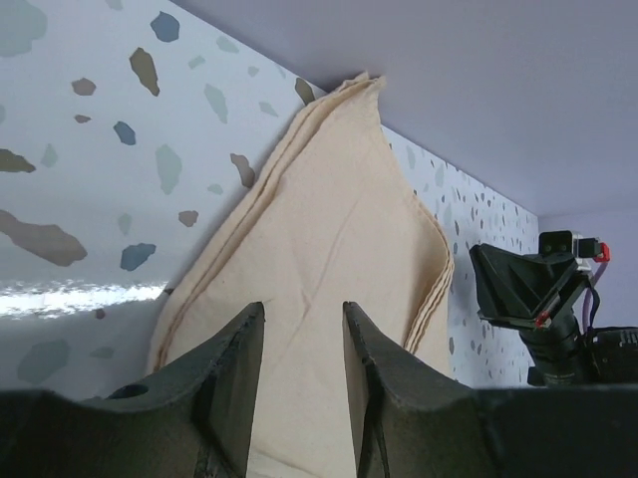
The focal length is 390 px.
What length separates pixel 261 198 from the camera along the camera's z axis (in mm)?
201

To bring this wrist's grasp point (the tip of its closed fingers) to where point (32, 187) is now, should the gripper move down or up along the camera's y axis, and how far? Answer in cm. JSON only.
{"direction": "up", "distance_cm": 4.2}

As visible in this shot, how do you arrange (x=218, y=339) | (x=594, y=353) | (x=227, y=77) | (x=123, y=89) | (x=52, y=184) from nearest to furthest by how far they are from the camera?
(x=218, y=339) → (x=52, y=184) → (x=123, y=89) → (x=227, y=77) → (x=594, y=353)

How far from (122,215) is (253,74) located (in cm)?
10.8

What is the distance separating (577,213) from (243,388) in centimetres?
94.6

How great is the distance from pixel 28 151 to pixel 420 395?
0.140 meters

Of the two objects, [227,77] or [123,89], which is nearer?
[123,89]

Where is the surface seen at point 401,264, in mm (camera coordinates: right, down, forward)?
(64, 19, 327)

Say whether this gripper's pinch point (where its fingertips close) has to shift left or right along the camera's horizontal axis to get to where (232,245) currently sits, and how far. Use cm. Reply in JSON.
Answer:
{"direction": "left", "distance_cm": 3.6}

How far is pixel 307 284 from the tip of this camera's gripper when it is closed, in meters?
0.079

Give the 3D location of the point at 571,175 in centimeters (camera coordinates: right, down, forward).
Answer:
(33.6, -9.1, 52.4)

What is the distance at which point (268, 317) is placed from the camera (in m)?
0.201

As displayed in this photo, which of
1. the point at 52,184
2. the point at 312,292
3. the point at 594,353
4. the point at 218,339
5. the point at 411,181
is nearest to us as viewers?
the point at 218,339

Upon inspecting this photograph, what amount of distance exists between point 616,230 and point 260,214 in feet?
3.026

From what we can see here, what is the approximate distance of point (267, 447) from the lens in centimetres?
19.6

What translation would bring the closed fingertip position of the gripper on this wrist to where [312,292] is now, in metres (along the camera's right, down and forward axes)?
(0.000, 0.005, 0.082)

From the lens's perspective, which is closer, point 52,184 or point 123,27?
point 52,184

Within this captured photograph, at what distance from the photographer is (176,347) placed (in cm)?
15.8

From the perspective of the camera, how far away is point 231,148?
0.193 metres

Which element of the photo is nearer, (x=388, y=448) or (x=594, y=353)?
(x=388, y=448)

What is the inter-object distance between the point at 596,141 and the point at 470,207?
0.493 feet

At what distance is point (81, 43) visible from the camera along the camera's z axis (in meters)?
0.141

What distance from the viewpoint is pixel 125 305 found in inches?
5.76

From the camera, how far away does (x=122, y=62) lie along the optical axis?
152 millimetres

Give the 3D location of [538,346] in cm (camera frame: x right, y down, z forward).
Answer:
(22.2, 10.8, 40.2)

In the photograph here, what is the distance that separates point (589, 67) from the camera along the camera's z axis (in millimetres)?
250
